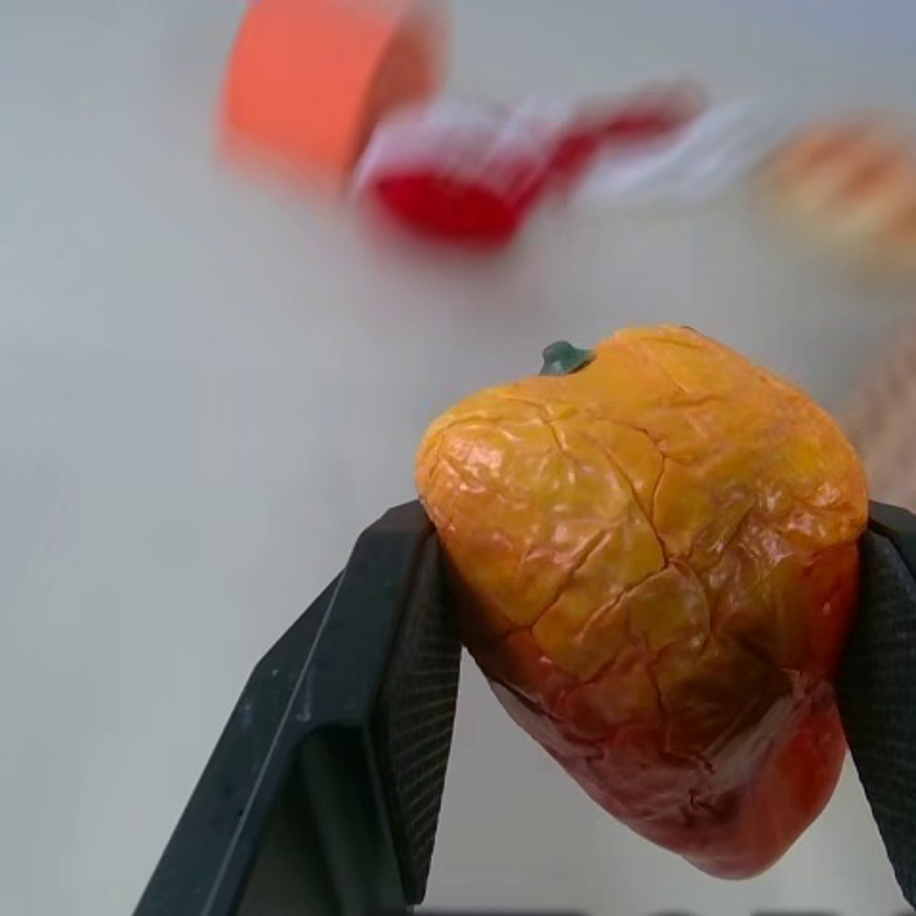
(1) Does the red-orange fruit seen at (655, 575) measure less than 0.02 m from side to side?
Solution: No.
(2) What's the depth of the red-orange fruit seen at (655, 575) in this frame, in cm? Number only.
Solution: 7.4
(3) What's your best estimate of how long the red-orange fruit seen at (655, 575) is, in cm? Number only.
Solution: 6.7
